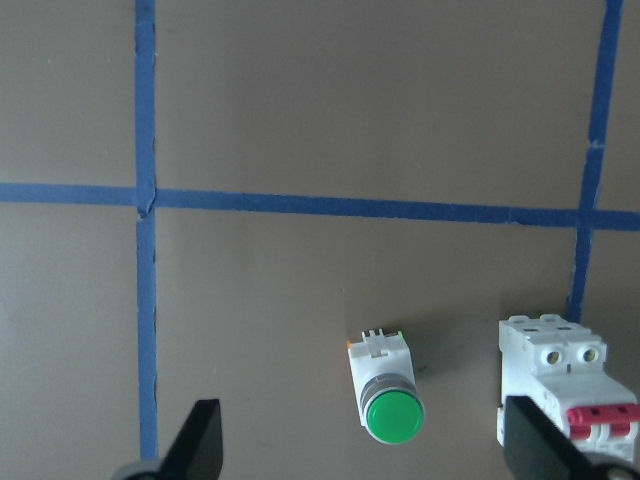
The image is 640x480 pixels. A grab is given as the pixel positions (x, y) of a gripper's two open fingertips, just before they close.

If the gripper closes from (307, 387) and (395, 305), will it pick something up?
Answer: No

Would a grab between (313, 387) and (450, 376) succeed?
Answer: Yes

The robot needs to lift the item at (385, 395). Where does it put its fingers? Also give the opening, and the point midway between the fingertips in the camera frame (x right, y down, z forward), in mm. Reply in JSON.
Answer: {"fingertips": [[330, 387], [434, 373]], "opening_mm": 52, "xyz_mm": [28, 71, 228]}

